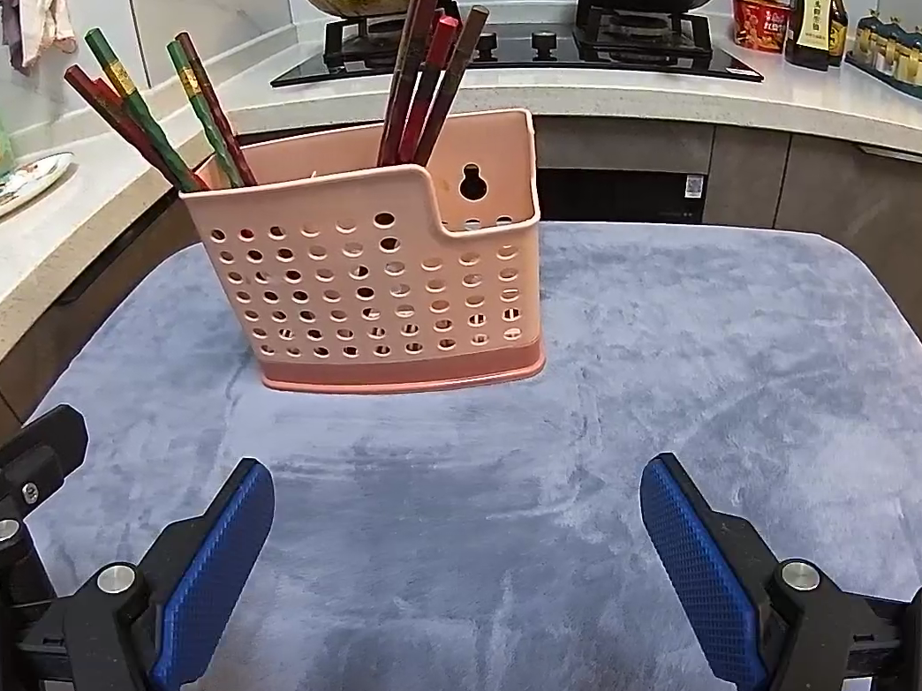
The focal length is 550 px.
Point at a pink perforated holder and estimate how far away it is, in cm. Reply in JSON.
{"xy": [358, 277], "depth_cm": 28.0}
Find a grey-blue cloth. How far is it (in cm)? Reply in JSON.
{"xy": [461, 672], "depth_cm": 19.3}
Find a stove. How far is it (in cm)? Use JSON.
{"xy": [603, 38], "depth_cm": 82.2}
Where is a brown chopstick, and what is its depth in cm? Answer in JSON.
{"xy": [476, 18], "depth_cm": 18.9}
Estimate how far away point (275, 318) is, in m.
0.307
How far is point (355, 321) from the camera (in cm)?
30.0
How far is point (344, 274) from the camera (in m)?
0.278
